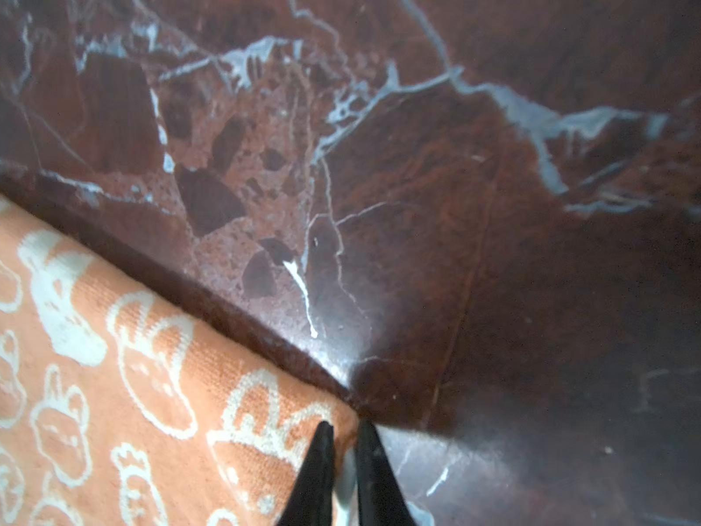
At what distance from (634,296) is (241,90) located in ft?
0.397

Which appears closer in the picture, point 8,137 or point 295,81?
point 295,81

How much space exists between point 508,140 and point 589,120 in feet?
0.053

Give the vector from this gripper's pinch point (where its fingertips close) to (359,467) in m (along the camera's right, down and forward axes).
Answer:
(0.006, -0.002, -0.018)

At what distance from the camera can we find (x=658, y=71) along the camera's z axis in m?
0.064

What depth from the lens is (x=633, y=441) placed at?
7.9 cm

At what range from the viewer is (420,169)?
83mm

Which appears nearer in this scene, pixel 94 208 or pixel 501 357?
pixel 501 357

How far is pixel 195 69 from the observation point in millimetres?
99

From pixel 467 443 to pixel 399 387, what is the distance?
26 millimetres

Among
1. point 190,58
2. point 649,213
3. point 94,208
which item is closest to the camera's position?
point 649,213

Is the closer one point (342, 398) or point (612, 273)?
point (612, 273)

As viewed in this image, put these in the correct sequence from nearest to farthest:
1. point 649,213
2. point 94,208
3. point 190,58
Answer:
point 649,213, point 190,58, point 94,208

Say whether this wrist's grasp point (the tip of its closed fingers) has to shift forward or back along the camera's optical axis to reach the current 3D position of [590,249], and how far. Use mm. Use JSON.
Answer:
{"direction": "back", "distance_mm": 20}

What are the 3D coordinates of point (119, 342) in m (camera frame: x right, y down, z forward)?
(-0.100, 0.032, 0.124)

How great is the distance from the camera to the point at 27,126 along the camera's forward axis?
132 mm

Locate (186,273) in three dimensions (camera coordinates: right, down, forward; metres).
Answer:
(-0.066, 0.004, 0.117)

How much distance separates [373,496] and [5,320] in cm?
22.1

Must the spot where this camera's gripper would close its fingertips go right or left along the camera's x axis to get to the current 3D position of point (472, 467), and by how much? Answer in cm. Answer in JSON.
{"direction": "right", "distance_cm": 4.3}

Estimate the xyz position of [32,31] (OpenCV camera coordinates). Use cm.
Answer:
(-13.2, -9.0, 11.9)

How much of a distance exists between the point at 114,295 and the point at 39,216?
0.226ft

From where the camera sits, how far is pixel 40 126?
0.423 ft

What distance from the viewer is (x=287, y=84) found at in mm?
90

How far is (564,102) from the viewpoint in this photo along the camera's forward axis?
0.230ft

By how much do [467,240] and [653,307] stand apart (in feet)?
0.143

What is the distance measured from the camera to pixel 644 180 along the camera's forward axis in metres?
0.068

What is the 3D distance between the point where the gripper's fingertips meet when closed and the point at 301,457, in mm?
23
